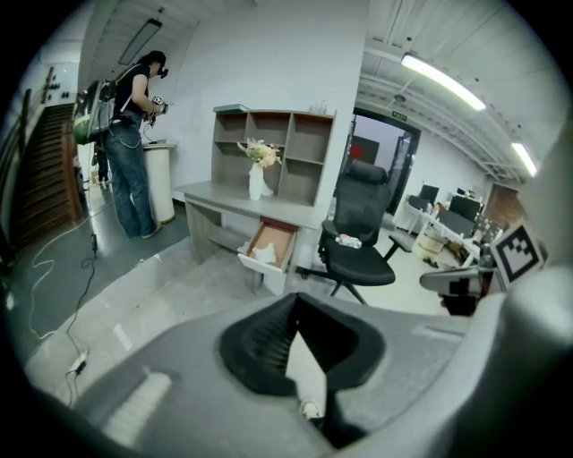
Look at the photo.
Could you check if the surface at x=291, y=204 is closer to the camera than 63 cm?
no

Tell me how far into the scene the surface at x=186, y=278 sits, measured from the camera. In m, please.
1.007 m

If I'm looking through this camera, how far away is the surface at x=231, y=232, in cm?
125.2 cm

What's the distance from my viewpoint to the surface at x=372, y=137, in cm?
303.4 cm

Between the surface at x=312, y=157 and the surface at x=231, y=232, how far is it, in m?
0.979 m

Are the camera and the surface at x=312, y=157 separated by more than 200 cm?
no

